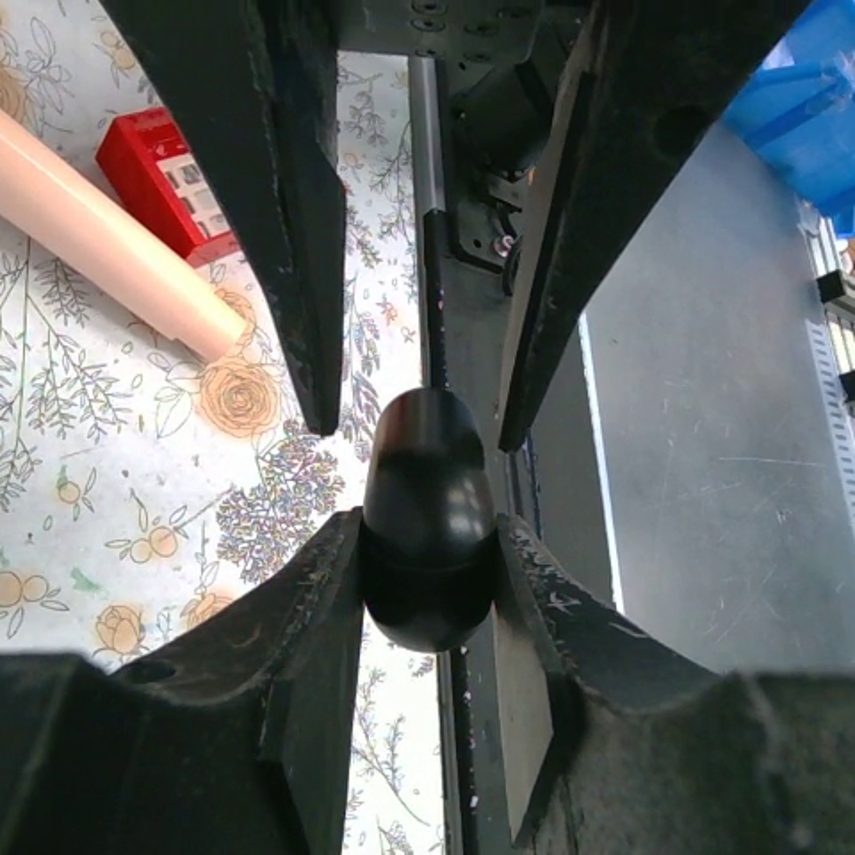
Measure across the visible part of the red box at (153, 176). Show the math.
True span: about 6.9 cm
Edges: (123, 117), (200, 265)
Apparent span = sqrt((200 - 123)^2 + (265 - 117)^2) = 167 px
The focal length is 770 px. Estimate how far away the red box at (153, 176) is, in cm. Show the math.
Distance from the camera = focal length * true span / apparent span = 770 * 6.9 / 167 = 31.8 cm
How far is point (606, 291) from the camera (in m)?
0.56
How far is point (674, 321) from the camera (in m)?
0.61
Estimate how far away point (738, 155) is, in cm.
77.7
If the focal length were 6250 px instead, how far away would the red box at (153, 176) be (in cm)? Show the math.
Distance from the camera = focal length * true span / apparent span = 6250 * 6.9 / 167 = 258.2 cm
